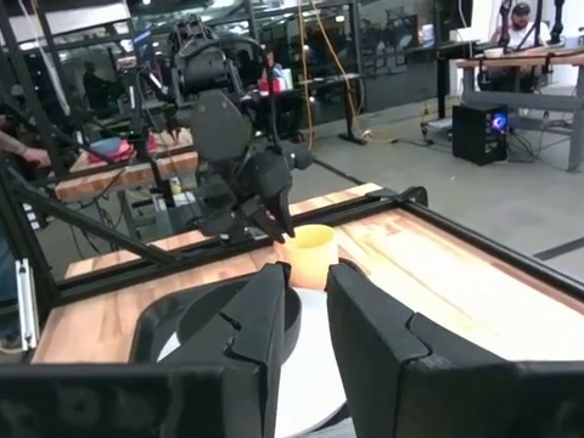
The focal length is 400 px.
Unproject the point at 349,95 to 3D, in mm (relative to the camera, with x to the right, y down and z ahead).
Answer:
(707, -1524, 4910)

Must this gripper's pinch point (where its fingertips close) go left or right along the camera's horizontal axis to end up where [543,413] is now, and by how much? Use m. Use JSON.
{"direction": "right", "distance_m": 0.017}

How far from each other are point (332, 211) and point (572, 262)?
1794mm

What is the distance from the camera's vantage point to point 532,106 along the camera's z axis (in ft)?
10.882

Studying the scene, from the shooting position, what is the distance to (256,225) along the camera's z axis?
0.531 meters

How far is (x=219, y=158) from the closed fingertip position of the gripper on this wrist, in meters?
0.340

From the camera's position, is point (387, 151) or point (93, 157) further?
point (387, 151)

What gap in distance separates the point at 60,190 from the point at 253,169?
1.426m

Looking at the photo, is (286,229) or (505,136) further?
(505,136)

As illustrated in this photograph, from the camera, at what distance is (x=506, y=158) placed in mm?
3570

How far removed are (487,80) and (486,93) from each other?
8.70 inches

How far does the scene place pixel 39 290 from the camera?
0.675 meters

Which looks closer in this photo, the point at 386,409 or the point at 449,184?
the point at 386,409

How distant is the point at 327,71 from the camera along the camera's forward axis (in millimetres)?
4940

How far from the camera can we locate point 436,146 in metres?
4.231

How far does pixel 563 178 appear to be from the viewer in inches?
119.31

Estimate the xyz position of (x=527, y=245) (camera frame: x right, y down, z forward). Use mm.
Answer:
(1323, 147, 2273)

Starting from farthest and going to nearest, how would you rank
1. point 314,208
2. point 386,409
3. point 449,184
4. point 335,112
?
point 335,112 → point 449,184 → point 314,208 → point 386,409

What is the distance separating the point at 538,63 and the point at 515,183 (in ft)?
3.035

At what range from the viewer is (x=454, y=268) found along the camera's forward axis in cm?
63.6

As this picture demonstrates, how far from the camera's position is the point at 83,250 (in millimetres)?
1818

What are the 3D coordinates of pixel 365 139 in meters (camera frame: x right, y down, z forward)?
(0.890, -0.971, 4.864)

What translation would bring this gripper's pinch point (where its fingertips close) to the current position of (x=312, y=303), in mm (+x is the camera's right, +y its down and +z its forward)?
(23, 104, 468)

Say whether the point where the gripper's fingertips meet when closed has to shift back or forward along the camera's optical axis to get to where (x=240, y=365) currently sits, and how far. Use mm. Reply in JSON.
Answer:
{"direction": "back", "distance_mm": 54}

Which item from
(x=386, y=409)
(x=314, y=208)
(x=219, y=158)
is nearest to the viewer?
(x=386, y=409)

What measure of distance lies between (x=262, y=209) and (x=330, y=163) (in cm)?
379.3

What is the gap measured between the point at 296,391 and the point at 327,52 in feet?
16.261
